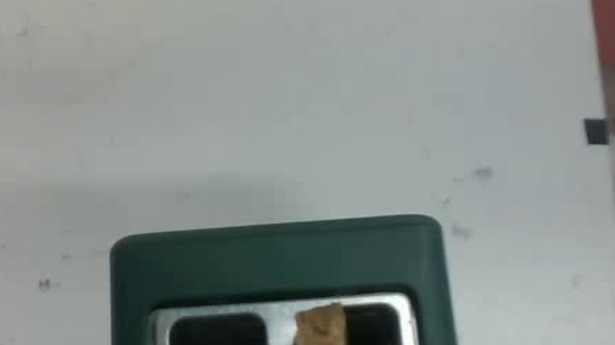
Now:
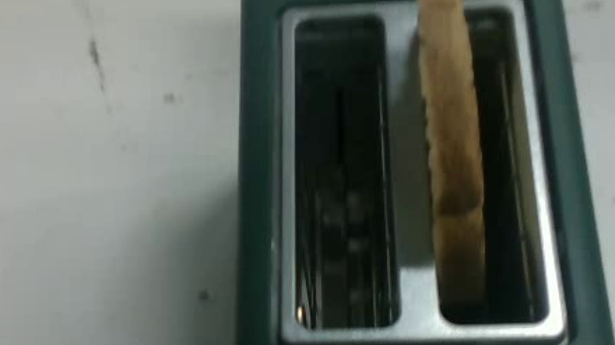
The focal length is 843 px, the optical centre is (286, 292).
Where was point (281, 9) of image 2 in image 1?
[155, 306]
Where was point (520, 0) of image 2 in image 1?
[406, 299]
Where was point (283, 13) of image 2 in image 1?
[156, 311]
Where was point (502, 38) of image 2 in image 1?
[387, 326]
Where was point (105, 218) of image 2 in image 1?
out of view
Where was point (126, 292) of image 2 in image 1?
out of view
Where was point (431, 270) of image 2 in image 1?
out of view
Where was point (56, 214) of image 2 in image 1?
out of view
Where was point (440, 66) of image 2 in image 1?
out of view
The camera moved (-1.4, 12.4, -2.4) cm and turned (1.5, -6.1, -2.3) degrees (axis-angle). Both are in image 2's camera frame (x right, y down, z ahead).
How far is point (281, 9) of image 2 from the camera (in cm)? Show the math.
Same point in image 1: (155, 306)
Lens distortion: small
Corrected for the turn = (155, 306) rotated by (-1.5, 6.1, 2.3) degrees = (245, 324)
Disparity in y = 324 - 9 = 315 px
Pixels from centre = 324 - 292 = 32 px
Depth = (focal length · move down - pixels from centre · move ahead) / disparity = (843 · 12.4 - 32 · (-2.4)) / 315 = (10453.2 - (-76.8)) / 315 = 10530 / 315 = 33.4 cm
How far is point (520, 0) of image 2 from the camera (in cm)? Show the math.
Same point in image 1: (406, 299)
Lens distortion: small
Corrected for the turn = (406, 299) rotated by (-1.5, 6.1, 2.3) degrees = (499, 328)
Disparity in y = 328 - 0 = 328 px
Pixels from centre = 328 - 292 = 36 px
Depth = (focal length · move down - pixels from centre · move ahead) / disparity = (843 · 12.4 - 36 · (-2.4)) / 328 = (10453.2 - (-86.4)) / 328 = 10539.6 / 328 = 32.1 cm
